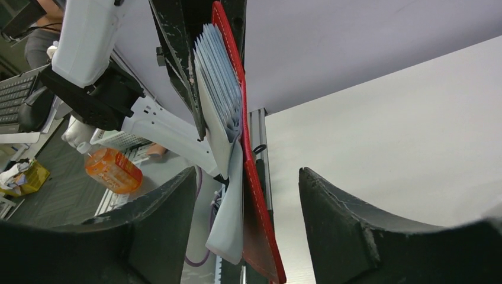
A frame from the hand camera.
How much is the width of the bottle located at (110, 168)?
105 mm.

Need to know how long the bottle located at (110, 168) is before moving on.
205 mm.

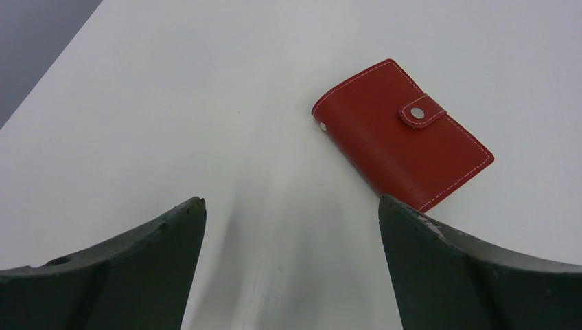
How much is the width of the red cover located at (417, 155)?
72 mm.

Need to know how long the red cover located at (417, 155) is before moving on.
103 mm.

